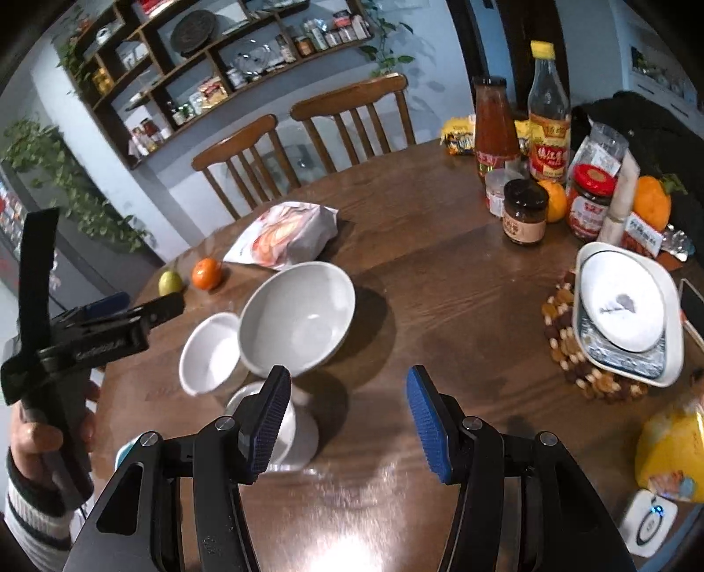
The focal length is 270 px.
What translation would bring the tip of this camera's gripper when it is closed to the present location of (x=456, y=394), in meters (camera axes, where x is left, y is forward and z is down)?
(-0.096, 0.093, 0.047)

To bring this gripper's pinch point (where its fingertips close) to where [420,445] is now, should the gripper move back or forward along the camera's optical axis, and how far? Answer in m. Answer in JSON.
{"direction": "forward", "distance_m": 0.078}

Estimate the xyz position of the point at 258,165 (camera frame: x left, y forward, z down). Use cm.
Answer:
(39.2, 102.2, -58.9)

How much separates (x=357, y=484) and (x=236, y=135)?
1.191 m

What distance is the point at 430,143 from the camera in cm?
51.1

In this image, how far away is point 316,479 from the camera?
0.216 m

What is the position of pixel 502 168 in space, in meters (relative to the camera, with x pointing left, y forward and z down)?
(-0.214, 0.303, -0.186)

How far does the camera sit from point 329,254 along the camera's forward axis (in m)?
0.393

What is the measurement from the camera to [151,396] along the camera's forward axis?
1.171 feet

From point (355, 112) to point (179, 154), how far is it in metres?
0.913

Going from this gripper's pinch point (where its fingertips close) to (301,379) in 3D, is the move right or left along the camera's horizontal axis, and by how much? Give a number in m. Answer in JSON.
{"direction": "left", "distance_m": 0.054}

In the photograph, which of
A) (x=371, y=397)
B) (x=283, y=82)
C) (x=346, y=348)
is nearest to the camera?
(x=371, y=397)

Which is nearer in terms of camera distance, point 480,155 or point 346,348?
point 346,348

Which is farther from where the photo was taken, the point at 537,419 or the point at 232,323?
the point at 232,323

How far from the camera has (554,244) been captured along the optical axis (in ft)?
0.876

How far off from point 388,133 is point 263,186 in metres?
0.671

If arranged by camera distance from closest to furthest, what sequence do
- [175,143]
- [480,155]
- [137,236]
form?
1. [480,155]
2. [175,143]
3. [137,236]

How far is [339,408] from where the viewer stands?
0.832 ft

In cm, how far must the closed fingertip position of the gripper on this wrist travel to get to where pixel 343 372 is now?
15.1

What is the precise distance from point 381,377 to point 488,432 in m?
0.191

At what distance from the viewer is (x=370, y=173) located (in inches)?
19.78

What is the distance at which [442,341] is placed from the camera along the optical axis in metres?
0.257

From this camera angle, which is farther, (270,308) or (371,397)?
(270,308)

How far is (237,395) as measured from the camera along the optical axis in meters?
0.227

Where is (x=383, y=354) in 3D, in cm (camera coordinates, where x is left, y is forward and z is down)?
(-3.5, 27.2, 5.4)

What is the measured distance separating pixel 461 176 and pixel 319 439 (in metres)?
0.445

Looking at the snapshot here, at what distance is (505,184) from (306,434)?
0.336 metres
